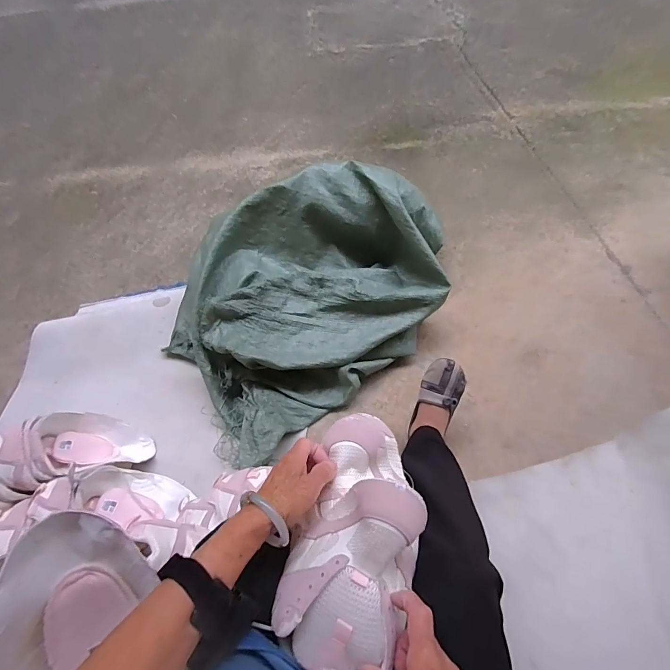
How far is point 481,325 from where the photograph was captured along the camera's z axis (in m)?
1.041

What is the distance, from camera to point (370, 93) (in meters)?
1.956

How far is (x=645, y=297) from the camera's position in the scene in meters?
1.062

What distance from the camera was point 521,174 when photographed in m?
1.467

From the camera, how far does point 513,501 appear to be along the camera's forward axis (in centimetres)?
75.5

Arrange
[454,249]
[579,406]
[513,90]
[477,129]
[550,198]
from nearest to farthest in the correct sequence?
[579,406], [454,249], [550,198], [477,129], [513,90]

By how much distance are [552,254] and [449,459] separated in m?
0.838

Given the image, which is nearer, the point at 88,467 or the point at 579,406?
the point at 88,467

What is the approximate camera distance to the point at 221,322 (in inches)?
34.09

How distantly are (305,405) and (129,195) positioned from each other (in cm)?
122.6

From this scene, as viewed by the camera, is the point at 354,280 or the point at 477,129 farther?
the point at 477,129

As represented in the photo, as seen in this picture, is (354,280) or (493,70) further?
(493,70)

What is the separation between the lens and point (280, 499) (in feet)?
1.249

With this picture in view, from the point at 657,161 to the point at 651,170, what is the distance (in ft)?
0.345

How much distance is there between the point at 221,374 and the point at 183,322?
0.225 metres

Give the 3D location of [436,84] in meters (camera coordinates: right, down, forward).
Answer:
(0.524, -1.293, 1.993)

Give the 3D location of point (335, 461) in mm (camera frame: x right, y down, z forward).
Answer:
(0, 156, 456)

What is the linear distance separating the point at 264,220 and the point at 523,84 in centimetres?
179.5

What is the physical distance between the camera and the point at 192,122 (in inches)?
73.55

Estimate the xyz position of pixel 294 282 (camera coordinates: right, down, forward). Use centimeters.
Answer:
(-10.0, -12.7, 92.4)

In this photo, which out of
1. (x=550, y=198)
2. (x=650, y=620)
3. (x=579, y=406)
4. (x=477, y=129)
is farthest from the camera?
(x=477, y=129)

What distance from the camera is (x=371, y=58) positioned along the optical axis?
2.282 metres

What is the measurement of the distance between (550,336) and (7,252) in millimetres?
1703
